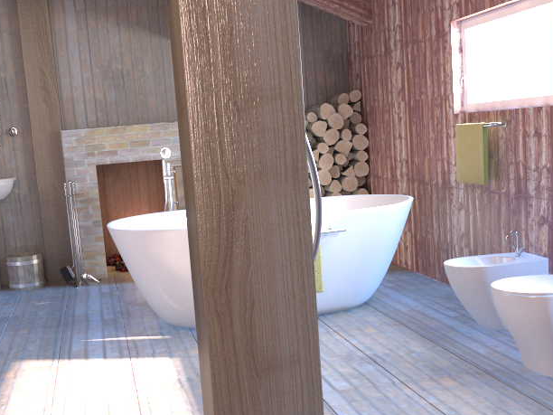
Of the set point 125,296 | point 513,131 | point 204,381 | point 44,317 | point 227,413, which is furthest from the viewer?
point 125,296

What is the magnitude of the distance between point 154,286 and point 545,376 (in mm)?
2227

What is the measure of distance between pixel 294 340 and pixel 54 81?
5.51m

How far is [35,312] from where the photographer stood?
564 cm

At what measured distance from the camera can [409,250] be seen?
6329 millimetres

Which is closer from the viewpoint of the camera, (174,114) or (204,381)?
(204,381)

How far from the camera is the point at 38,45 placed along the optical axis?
674 cm

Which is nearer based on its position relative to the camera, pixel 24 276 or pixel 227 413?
pixel 227 413

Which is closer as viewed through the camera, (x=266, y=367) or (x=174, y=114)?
(x=266, y=367)

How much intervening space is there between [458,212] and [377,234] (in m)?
0.80

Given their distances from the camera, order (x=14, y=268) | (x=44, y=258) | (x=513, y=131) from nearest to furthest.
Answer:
(x=513, y=131) → (x=14, y=268) → (x=44, y=258)

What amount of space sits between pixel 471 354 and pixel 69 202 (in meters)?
4.00

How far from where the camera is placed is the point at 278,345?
5.95 feet

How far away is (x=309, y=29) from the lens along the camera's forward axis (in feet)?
24.1

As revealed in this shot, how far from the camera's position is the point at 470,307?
4.38 m

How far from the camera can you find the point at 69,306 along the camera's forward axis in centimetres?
576

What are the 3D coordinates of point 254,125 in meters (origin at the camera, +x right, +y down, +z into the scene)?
(-0.05, -0.18, 1.76)

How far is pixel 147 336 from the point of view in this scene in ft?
15.5

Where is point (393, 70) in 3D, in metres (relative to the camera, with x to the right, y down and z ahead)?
(0.90, -1.05, 6.35)

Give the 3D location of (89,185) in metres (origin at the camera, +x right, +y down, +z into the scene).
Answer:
(-1.61, -0.19, 6.81)

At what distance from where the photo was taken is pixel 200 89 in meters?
1.73

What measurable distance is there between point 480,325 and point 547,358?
3.11 ft

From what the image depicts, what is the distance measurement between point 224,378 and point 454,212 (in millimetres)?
3921
